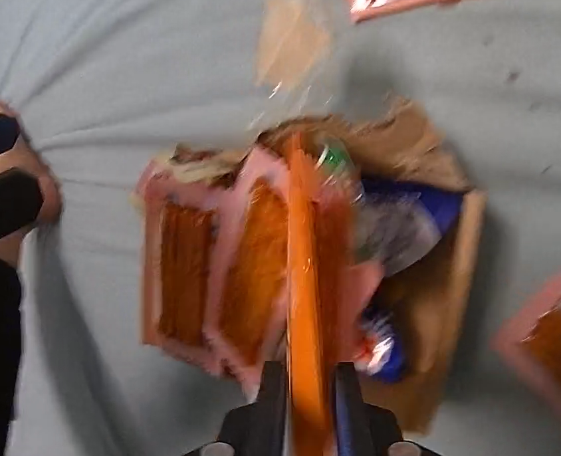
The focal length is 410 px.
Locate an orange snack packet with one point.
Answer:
(306, 284)

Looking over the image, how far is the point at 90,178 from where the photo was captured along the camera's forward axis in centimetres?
42.3

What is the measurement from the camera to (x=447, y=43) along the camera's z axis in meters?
0.255

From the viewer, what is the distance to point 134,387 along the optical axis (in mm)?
400

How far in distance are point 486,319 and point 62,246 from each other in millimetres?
451

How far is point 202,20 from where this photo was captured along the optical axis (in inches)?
14.06

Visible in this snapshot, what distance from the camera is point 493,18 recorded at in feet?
0.781

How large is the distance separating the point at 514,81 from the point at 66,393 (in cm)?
58.8

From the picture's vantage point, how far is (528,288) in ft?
0.767

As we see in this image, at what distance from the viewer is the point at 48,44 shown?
1.584ft

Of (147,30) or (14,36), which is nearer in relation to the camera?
(147,30)

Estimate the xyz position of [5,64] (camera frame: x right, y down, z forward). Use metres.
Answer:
(-0.467, -0.283, 0.551)

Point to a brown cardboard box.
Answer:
[448, 278]

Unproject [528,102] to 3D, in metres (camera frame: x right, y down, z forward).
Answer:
(0.162, -0.087, 0.232)

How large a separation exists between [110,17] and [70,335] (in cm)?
38.4

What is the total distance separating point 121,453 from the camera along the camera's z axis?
16.53 inches

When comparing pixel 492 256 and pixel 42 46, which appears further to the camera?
pixel 42 46

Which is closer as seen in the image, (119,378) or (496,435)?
(496,435)

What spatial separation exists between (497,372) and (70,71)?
54.8 centimetres
